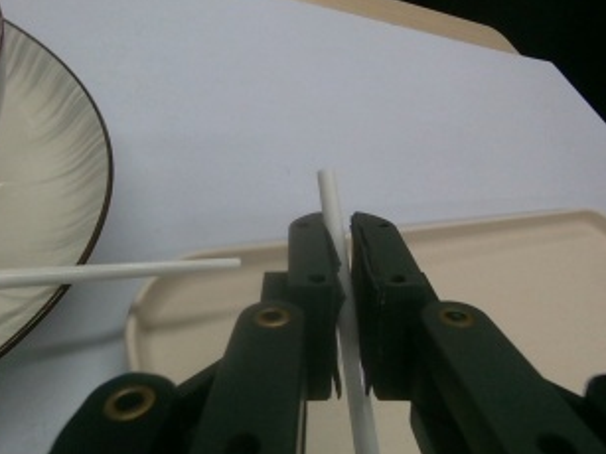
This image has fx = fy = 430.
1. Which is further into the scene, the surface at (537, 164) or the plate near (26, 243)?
surface at (537, 164)
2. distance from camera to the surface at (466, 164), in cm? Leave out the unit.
32.3
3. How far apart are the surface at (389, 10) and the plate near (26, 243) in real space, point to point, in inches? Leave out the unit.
18.2
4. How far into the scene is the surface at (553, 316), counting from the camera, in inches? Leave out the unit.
10.3
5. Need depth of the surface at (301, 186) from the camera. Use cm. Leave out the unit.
23.5
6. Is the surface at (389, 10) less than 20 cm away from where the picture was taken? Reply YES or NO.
NO.
